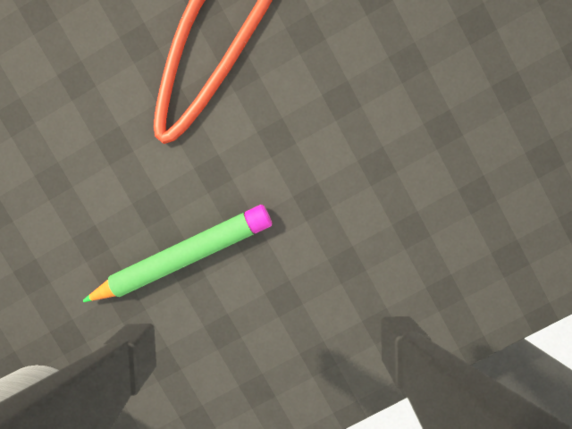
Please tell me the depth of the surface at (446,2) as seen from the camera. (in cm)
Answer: The camera is 19.7 centimetres from the surface at (446,2).
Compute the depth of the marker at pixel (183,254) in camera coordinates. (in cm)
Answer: The depth is 19.6 centimetres.
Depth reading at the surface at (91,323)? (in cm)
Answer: About 21.4 centimetres.
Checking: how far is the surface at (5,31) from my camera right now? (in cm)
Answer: Its depth is about 20.1 centimetres.
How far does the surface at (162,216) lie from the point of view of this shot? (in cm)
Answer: The camera is 20.8 centimetres from the surface at (162,216).
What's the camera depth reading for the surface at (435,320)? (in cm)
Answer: 21.1 centimetres, roughly.
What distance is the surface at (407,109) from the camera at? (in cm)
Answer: 20.1 centimetres, roughly.
